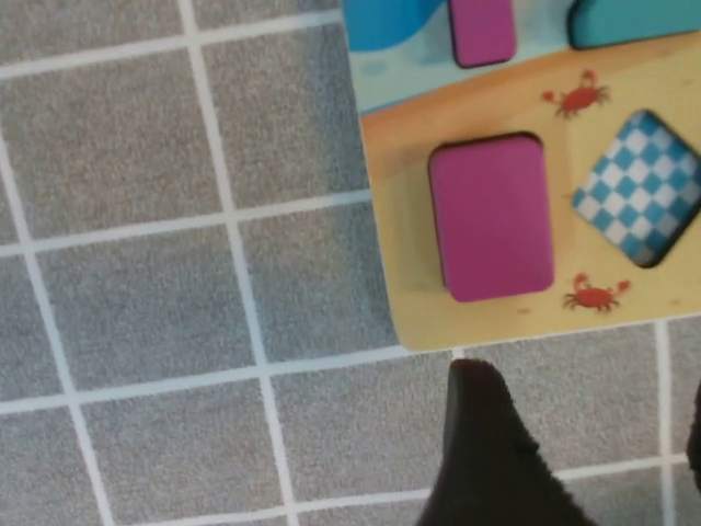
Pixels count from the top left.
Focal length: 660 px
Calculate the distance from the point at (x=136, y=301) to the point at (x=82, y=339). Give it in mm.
17 mm

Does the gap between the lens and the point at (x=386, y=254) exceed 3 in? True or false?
True

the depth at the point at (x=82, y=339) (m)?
0.162 m

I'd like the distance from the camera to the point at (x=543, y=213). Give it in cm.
13.9 cm

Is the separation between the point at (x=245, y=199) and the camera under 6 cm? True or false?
False

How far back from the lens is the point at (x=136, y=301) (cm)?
15.9 cm

